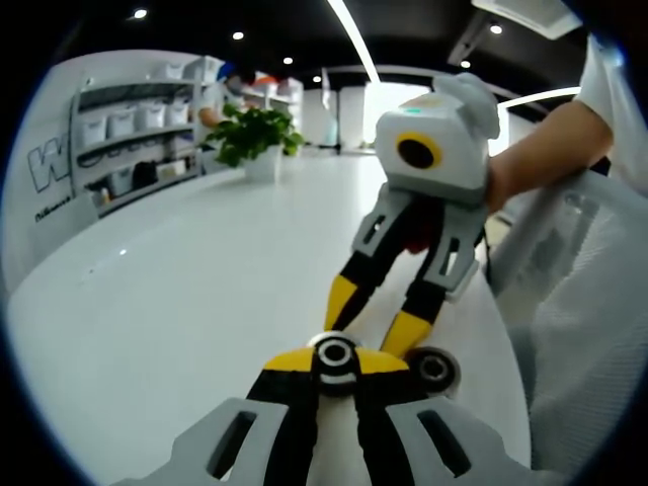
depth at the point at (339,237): 0.31 metres
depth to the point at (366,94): 4.10 metres
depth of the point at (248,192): 0.58 metres
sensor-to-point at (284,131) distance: 0.64 metres
